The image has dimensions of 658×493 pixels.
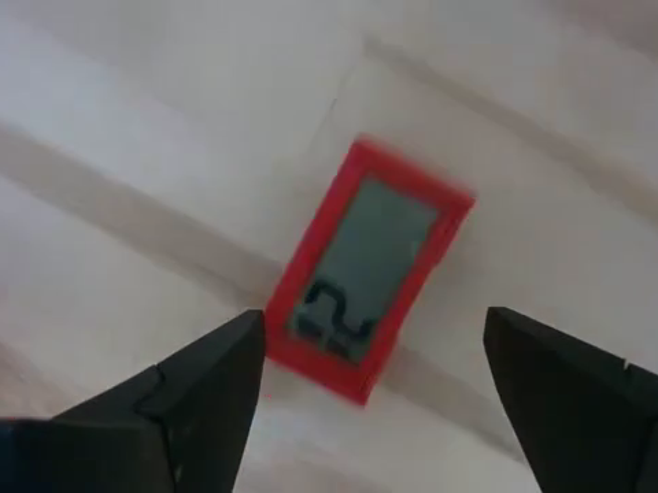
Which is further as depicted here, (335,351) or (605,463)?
(335,351)

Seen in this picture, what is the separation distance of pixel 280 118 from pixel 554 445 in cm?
11.2

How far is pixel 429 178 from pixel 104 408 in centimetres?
9.8

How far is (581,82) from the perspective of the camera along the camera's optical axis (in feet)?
0.442

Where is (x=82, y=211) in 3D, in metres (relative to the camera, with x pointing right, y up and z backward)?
(-0.077, 0.011, -0.141)

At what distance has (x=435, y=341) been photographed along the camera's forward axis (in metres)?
0.135

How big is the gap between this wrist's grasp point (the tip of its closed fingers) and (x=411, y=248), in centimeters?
2.7

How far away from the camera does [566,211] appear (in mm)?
134

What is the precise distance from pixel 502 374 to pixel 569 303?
2.07 inches

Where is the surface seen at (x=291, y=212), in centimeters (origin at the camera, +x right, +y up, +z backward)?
(-1.2, 1.0, -13.8)

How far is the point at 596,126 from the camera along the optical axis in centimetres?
13.4

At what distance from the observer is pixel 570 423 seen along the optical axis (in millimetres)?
72

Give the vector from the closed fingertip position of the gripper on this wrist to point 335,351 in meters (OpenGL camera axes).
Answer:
(-0.011, -0.009, -0.016)

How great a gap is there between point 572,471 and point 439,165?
9.0 centimetres

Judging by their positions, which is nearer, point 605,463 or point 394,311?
point 605,463

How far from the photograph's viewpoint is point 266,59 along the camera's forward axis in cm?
14.0

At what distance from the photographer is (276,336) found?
126mm

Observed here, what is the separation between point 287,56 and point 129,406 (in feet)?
0.374

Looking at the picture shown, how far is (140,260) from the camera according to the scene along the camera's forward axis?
0.140 meters

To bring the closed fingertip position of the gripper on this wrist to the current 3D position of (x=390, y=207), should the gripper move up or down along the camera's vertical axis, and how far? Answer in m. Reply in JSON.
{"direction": "up", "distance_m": 0.031}

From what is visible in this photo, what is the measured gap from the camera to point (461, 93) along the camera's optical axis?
5.37 inches

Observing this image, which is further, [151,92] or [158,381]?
[151,92]

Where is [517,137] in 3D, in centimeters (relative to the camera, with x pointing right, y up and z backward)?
(5.8, 3.4, -13.5)

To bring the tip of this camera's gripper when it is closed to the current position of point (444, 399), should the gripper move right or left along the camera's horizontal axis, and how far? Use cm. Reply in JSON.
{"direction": "right", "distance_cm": 2.3}

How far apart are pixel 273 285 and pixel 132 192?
0.175ft
